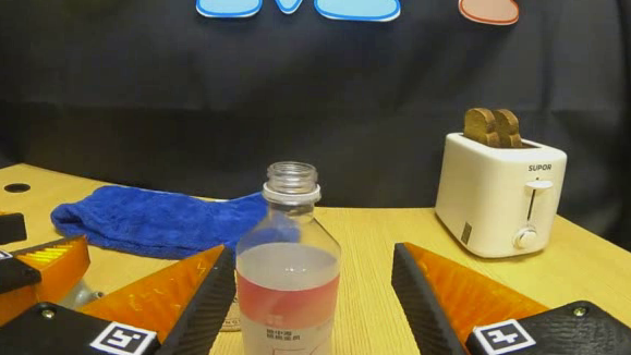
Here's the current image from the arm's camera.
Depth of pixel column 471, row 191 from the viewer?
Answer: 416 mm
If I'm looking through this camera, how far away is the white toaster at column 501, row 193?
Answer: 360 mm
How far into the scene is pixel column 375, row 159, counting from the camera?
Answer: 606 mm
